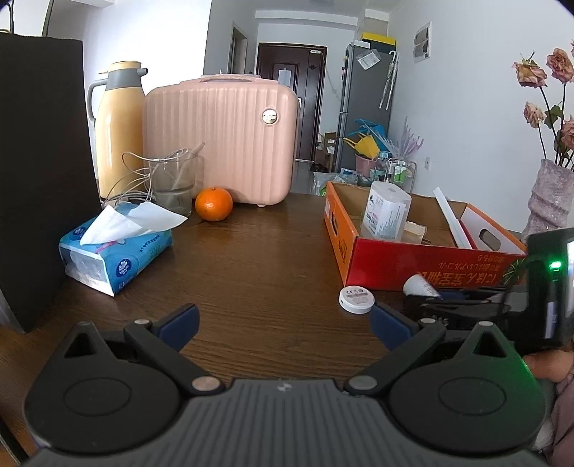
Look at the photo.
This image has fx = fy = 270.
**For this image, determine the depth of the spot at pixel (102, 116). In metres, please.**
About 0.435 metres.

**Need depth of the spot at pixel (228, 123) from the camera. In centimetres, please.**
That's 43.5 centimetres.

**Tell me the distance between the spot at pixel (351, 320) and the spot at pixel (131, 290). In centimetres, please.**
Close to 25.2 centimetres.

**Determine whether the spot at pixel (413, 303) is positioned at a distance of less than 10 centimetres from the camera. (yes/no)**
No

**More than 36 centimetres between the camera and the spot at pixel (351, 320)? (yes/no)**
No

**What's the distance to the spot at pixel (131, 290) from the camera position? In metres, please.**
Its depth is about 0.273 metres.

